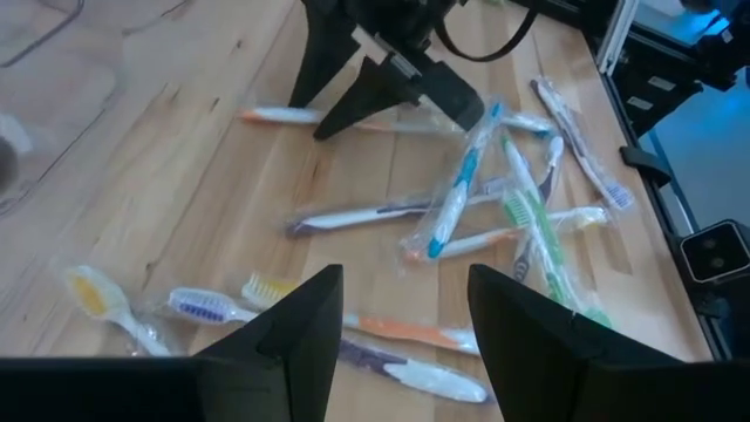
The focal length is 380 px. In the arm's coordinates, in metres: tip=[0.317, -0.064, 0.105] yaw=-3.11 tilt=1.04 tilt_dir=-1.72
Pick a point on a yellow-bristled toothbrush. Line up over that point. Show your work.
Yellow-bristled toothbrush: pixel (95, 292)
Spot straight below the gripper: (334, 381)
Gap right in the image ≈ -0.119 m
Gap up in the image ≈ 0.028 m
Image right, in the arm's axes = (cos(yaw), sin(yaw)) = (cos(-3.11), sin(-3.11)) = (-1.000, -0.032)
Image up, in the arm's axes = (-sin(yaw), cos(yaw)) = (0.032, -1.000)
Move = gap right × image right + gap up × image up = -0.119 × (-1.000, -0.032) + 0.028 × (0.032, -1.000) = (0.120, -0.024) m
Goal = tip + move = (0.317, -0.064) + (0.120, -0.024) = (0.437, -0.088) m
Length of the move = √(0.120² + (-0.024)²) = 0.122 m
Lined up already (within 0.02 m)? 0.122 ≥ 0.02, so no
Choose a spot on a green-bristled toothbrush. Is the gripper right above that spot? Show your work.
Green-bristled toothbrush: pixel (533, 226)
Spot straight below the gripper: (334, 381)
Gap right in the image ≈ 0.129 m
Gap up in the image ≈ 0.105 m
Image right, in the arm's axes = (cos(yaw), sin(yaw)) = (cos(-3.11), sin(-3.11)) = (-1.000, -0.032)
Image up, in the arm's axes = (-sin(yaw), cos(yaw)) = (0.032, -1.000)
Move = gap right × image right + gap up × image up = 0.129 × (-1.000, -0.032) + 0.105 × (0.032, -1.000) = (-0.126, -0.109) m
Goal = tip + move = (0.317, -0.064) + (-0.126, -0.109) = (0.191, -0.173) m
Length of the move = √((-0.126)² + (-0.109)²) = 0.167 m
Lined up (within 0.02 m)? 0.167 ≥ 0.02, so no
